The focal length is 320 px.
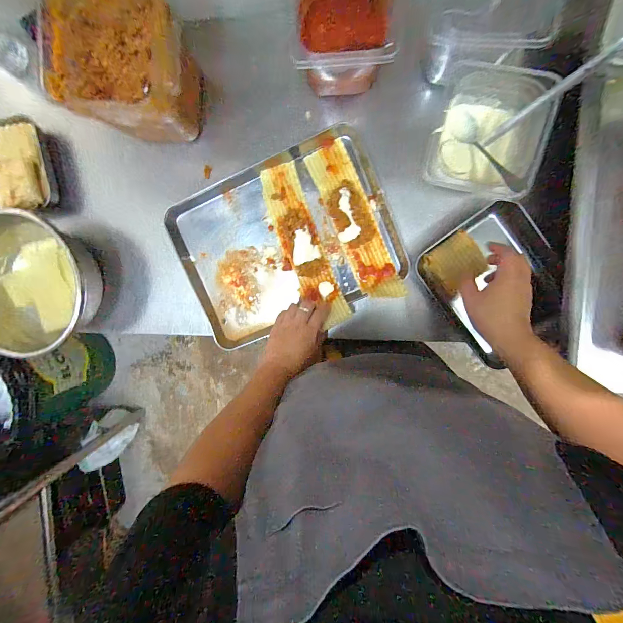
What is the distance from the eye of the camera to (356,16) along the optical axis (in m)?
0.495

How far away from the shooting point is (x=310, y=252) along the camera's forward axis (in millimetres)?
589

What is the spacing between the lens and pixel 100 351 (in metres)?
1.353

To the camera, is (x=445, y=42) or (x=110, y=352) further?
(x=110, y=352)

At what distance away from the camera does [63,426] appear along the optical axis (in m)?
1.219

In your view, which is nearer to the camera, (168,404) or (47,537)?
(47,537)

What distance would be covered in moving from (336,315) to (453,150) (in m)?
0.340

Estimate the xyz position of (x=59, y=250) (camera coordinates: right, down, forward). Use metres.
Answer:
(-0.506, -0.123, 0.618)

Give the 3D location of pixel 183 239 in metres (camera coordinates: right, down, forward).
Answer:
(-0.255, -0.143, 0.621)

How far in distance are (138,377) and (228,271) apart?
1131 mm

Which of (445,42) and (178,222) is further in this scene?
(178,222)

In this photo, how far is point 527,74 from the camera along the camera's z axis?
1.541 feet

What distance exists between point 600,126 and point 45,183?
928 mm

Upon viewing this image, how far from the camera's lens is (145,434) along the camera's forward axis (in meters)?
1.496

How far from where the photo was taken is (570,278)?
0.494 m

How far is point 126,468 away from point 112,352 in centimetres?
56.6

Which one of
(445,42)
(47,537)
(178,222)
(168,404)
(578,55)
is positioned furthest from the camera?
(168,404)

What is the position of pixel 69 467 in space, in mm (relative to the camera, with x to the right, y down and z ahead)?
(-879, 566, 1124)

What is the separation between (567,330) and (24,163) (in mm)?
1002

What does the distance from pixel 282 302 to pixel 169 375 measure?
107.3cm

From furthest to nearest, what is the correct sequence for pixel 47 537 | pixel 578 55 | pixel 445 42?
pixel 47 537 > pixel 445 42 > pixel 578 55

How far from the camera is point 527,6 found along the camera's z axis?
446 mm

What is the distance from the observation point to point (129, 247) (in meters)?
0.679
